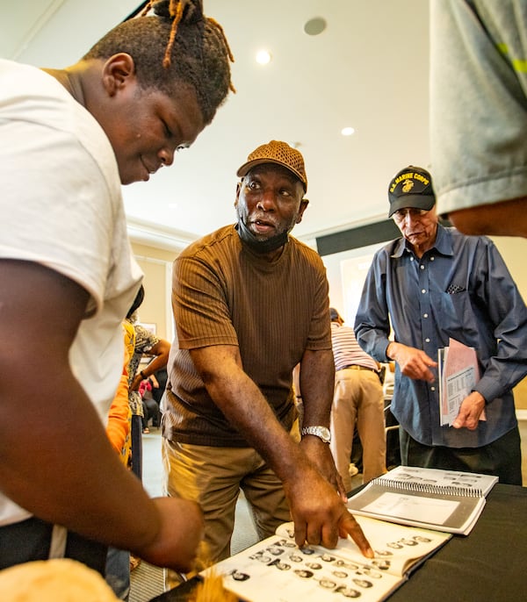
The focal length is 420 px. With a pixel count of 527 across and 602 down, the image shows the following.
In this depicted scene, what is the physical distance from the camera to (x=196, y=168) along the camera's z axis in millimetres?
5488

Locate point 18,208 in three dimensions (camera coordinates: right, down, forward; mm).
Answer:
(-209, -79, 354)

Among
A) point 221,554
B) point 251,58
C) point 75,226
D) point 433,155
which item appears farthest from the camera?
point 251,58

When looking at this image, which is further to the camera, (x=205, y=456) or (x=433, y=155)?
(x=205, y=456)

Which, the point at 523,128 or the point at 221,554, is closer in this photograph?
the point at 523,128

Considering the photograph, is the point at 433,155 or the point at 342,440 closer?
the point at 433,155

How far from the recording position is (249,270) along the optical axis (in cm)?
133

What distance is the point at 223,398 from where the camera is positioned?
1.04m

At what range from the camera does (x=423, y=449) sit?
166 centimetres

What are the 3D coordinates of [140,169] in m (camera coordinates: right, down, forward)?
(-0.19, -0.20, 0.63)

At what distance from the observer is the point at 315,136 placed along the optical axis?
494 centimetres

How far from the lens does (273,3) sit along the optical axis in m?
3.02

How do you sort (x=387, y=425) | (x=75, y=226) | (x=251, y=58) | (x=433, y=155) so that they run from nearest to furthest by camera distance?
(x=75, y=226) → (x=433, y=155) → (x=251, y=58) → (x=387, y=425)

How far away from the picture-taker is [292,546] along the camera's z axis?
0.81 metres

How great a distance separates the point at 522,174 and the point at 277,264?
1027 mm

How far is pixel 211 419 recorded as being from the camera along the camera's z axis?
1.26m

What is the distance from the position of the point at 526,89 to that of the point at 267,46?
365 centimetres

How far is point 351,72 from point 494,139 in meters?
3.98

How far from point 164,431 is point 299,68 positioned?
3.54 meters

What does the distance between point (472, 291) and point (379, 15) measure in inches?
104

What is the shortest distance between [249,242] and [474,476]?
1026mm

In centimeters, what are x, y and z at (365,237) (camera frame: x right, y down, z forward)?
(191, -119, 773)

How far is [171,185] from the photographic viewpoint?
596cm
